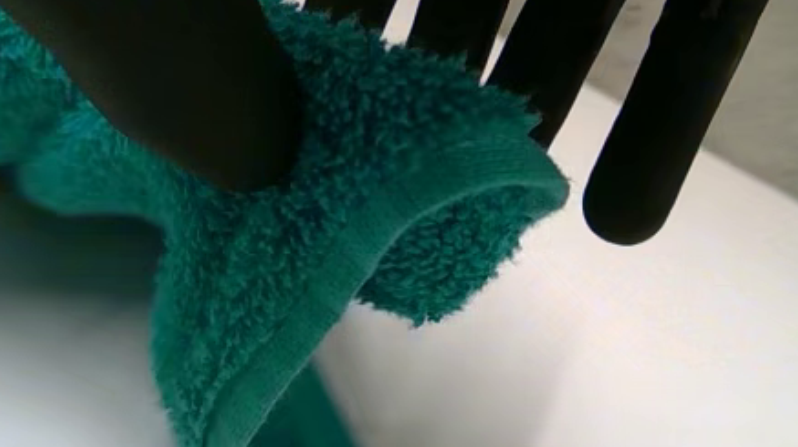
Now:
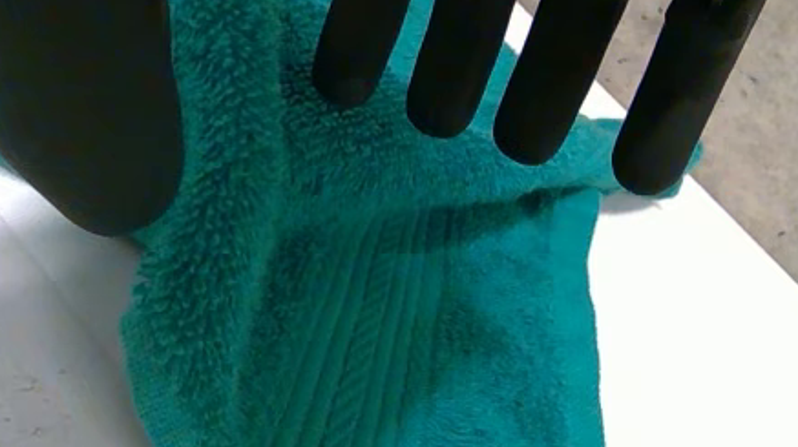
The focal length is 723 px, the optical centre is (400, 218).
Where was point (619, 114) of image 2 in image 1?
[612, 109]
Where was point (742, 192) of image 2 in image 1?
[743, 145]
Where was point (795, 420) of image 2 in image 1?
out of view
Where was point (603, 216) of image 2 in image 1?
hidden
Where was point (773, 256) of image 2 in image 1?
[789, 193]
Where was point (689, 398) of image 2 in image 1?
[732, 392]
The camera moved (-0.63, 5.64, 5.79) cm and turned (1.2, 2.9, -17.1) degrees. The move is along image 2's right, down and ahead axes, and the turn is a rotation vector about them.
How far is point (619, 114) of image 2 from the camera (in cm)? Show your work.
Match in image 1: (612, 109)
Lens distortion: small
Without the rotation = (612, 109) rotated by (-1.2, -2.9, 17.1) degrees = (593, 186)
Parallax in y = 186 - 114 = 72 px
Pixels from centre = 186 - 218 = -32 px
Depth = (focal length * move down - pixels from centre * move ahead) / parallax = (723 * 5.64 - (-32) * 5.79) / 72 = (4077.72 - (-185.28)) / 72 = 4263 / 72 = 59.2 cm
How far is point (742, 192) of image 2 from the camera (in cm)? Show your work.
Match in image 1: (743, 145)
Lens distortion: small
Without the rotation = (743, 145) rotated by (-1.2, -2.9, 17.1) degrees = (703, 258)
Parallax in y = 258 - 192 = 66 px
Pixels from centre = 258 - 218 = 40 px
Depth = (focal length * move down - pixels from centre * move ahead) / parallax = (723 * 5.64 - 40 * 5.79) / 66 = (4077.72 - 231.6) / 66 = 3846.12 / 66 = 58.3 cm
